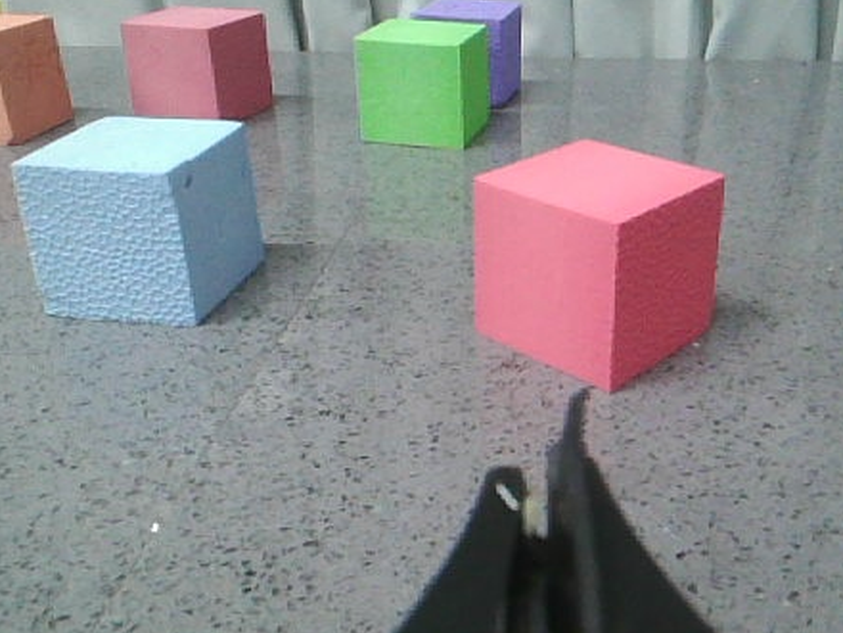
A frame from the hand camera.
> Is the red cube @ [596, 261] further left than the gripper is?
No.
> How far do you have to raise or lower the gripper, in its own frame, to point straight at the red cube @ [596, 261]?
1.0in down.
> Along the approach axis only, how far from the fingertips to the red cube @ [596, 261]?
6.9in.
